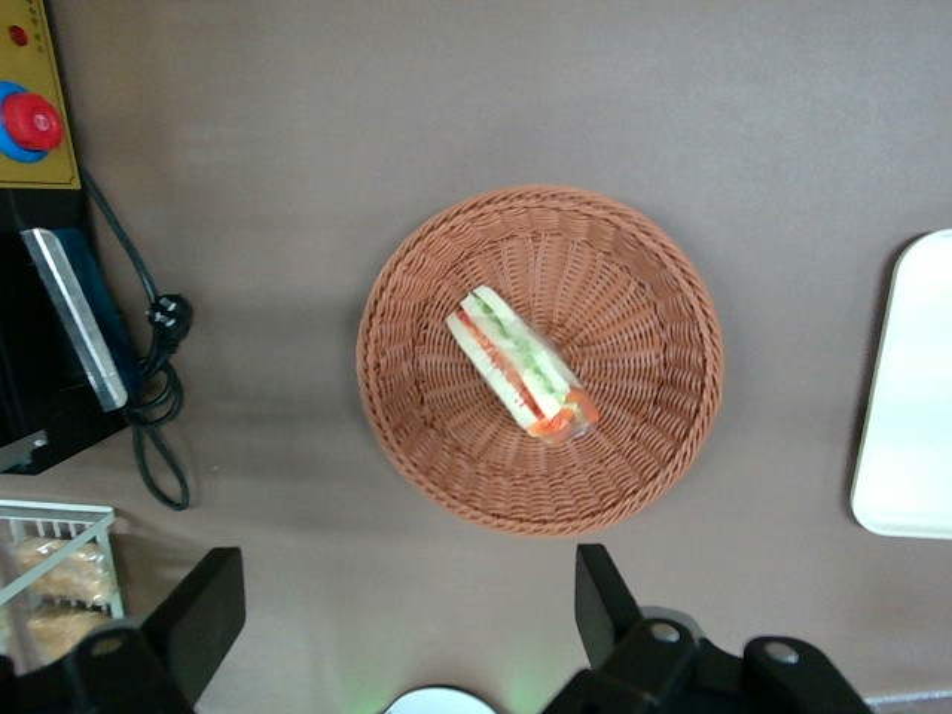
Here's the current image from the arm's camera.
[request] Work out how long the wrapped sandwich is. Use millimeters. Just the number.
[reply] 143
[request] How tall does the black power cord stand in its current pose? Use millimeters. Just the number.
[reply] 30
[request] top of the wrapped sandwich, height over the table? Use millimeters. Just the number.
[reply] 131
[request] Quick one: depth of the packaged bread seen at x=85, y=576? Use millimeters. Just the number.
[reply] 612
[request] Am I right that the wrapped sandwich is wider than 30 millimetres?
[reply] Yes.
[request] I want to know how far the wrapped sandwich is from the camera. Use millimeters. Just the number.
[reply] 416
